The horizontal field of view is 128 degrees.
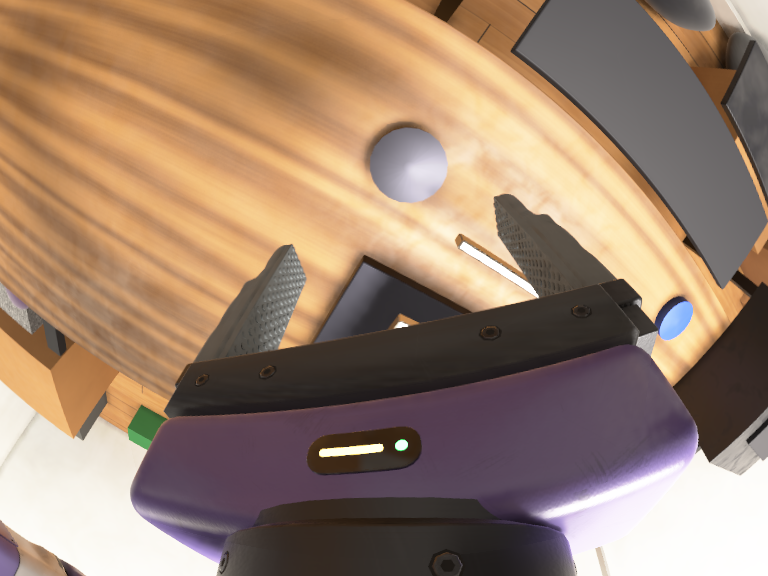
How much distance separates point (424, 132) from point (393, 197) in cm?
6.4

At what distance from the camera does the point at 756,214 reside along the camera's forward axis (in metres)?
0.272

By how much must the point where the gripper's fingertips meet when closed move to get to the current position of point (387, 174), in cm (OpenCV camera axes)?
(-0.3, -7.1, 10.3)

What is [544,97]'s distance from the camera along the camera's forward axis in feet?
0.845

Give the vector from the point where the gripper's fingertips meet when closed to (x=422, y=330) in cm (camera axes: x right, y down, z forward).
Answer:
(0.2, 3.6, -10.9)

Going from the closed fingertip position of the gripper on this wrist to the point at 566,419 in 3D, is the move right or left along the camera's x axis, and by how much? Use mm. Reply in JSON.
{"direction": "right", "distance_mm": 22}

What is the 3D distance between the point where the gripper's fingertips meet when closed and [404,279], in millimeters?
165

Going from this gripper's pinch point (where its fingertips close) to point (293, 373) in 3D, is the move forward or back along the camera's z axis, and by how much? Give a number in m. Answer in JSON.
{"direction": "back", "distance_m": 0.111}

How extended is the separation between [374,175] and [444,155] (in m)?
0.063

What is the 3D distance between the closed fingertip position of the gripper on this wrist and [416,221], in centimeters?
14.9

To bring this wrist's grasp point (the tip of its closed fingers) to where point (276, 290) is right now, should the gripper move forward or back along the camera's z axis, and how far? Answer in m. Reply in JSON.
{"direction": "back", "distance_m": 0.029}

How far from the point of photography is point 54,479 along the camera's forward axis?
1.307 metres

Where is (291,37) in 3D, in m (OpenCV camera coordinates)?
(-0.080, -0.218, 0.237)

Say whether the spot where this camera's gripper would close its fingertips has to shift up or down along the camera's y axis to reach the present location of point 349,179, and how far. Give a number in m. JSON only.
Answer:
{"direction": "up", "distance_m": 0.074}

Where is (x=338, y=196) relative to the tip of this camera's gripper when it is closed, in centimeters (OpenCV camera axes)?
(-4.9, -6.0, 13.1)

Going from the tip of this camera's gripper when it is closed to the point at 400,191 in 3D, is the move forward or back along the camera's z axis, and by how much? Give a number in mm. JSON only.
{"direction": "forward", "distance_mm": 111}

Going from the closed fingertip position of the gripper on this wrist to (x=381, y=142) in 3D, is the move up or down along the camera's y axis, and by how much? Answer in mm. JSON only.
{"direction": "up", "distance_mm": 96}

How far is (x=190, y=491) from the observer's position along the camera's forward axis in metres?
0.048

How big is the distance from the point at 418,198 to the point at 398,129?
64mm

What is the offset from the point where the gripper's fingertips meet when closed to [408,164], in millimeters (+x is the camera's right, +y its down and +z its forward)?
(15, -78, 96)
